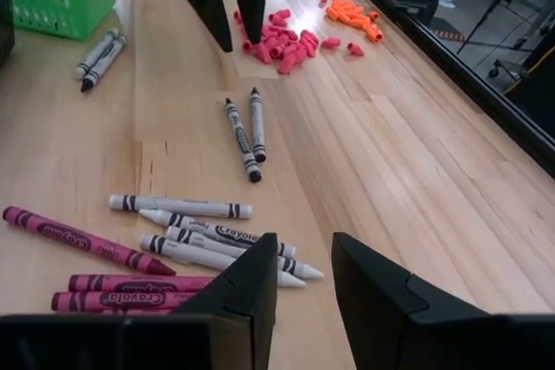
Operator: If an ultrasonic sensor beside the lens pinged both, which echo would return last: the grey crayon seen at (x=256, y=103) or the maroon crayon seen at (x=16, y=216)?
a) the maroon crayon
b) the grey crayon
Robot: b
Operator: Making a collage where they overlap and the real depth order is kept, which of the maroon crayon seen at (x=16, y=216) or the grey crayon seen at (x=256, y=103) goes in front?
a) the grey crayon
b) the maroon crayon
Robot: b
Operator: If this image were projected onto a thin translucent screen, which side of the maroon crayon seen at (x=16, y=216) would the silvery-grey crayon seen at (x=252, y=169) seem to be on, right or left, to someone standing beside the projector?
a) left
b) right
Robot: b
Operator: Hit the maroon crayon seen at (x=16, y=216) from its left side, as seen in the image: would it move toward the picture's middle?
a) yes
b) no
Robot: a
